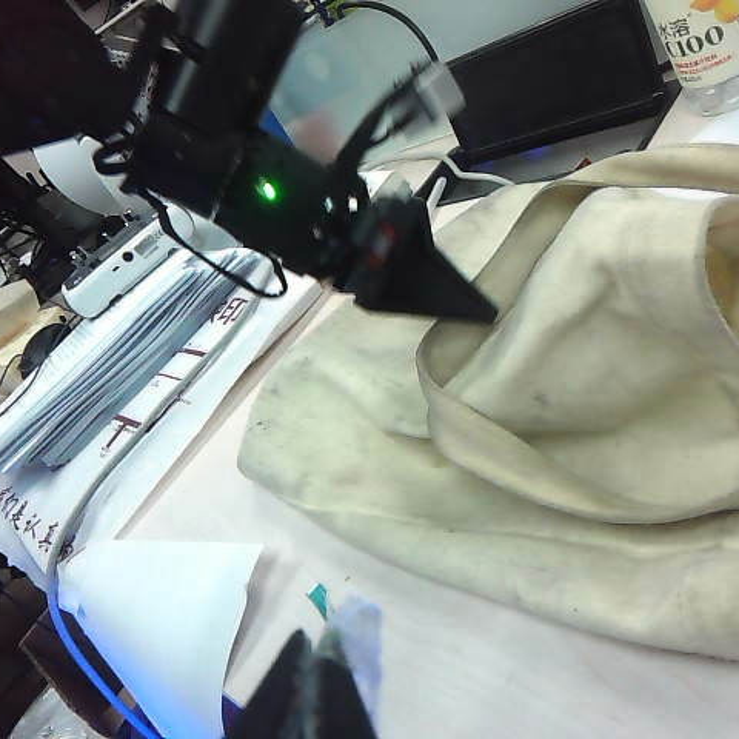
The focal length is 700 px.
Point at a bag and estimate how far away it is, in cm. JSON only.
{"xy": [647, 399], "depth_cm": 29.8}
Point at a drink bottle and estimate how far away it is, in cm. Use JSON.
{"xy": [707, 46], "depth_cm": 48.2}
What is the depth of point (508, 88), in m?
0.680
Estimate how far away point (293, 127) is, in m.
0.986
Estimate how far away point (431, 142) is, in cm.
84.3
